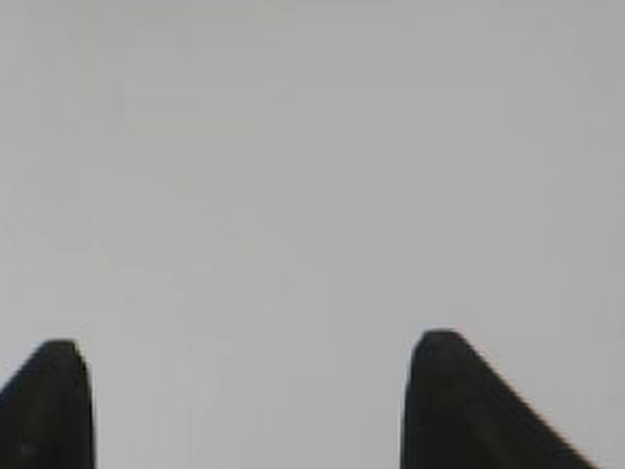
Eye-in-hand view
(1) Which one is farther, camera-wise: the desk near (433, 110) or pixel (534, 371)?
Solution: the desk near (433, 110)
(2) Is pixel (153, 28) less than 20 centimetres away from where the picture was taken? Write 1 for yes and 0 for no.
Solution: 0
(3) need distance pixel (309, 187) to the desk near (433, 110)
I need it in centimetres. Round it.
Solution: 7 centimetres
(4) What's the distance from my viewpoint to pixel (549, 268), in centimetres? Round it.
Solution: 40 centimetres
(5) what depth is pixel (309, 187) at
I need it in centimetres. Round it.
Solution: 42 centimetres
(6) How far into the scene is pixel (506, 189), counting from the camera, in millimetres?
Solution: 422 millimetres
